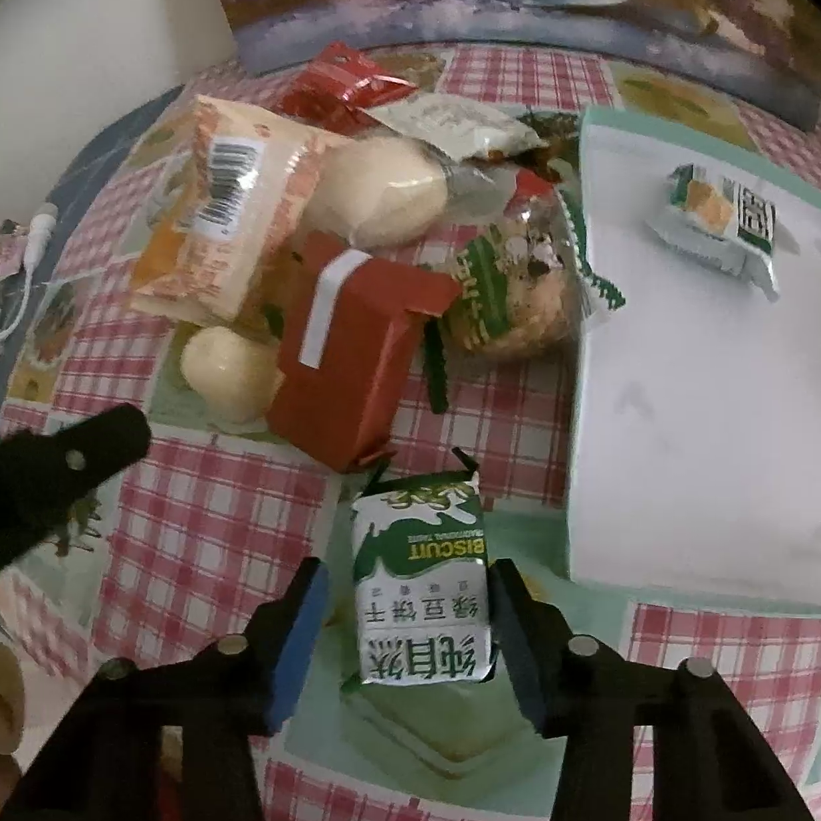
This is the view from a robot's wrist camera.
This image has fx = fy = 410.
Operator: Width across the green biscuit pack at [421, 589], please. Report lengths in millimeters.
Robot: roughly 40 millimeters
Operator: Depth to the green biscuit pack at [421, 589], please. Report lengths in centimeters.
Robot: Close to 11.5 centimeters.
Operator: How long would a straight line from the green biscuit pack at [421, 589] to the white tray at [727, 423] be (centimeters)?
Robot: They're about 13.4 centimeters apart.
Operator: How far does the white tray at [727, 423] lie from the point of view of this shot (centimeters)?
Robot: It's 12.4 centimeters away.
